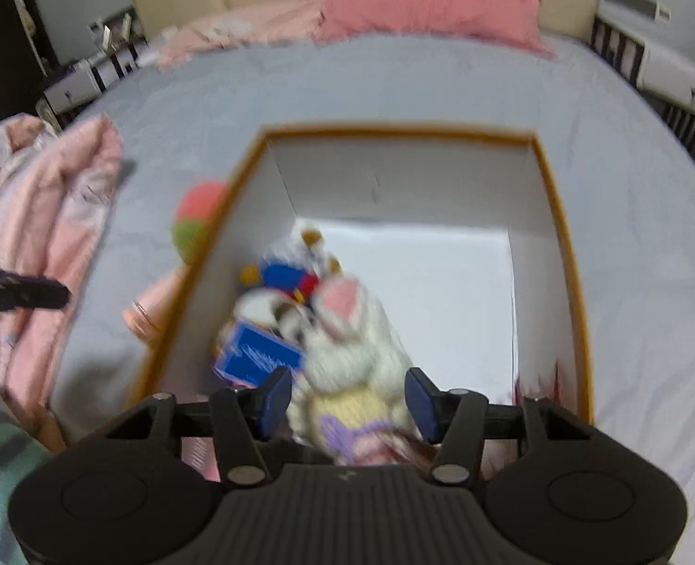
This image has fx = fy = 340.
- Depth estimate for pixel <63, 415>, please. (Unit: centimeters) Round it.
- approx. 26 centimeters
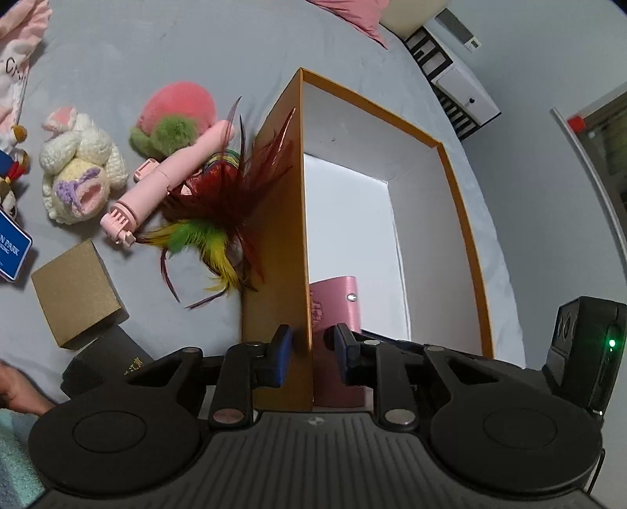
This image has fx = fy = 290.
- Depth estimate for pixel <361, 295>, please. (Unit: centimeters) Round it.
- approx. 34 centimeters
